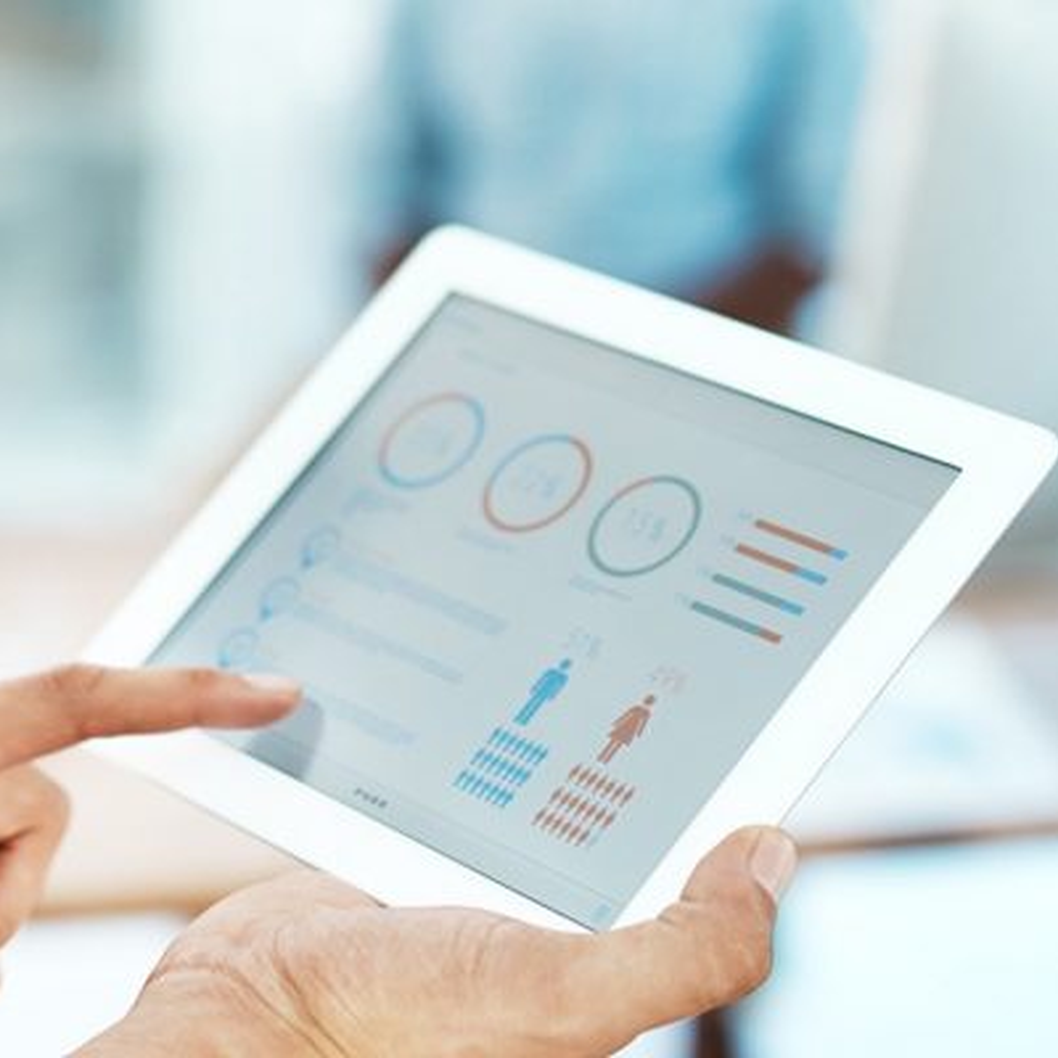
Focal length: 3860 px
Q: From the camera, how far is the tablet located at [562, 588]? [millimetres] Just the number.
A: 993
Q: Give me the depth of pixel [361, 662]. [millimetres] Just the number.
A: 1005
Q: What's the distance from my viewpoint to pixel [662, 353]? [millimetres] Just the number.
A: 1019
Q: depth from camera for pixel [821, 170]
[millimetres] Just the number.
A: 2031
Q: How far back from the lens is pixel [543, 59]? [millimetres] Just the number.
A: 2029
